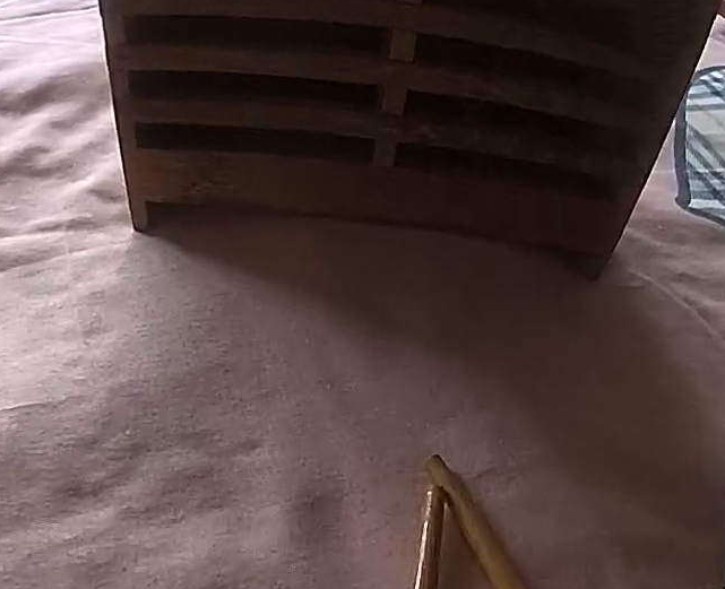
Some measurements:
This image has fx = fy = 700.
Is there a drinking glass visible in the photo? No, there is no drinking glass visible in the photo.
Looking at this photo, what's the depth of pixel 631,49 in centimeters? Number only. 15.5
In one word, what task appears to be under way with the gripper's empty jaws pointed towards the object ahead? Reaching
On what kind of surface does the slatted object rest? It rests on a pale, slightly wrinkled fabric surface.
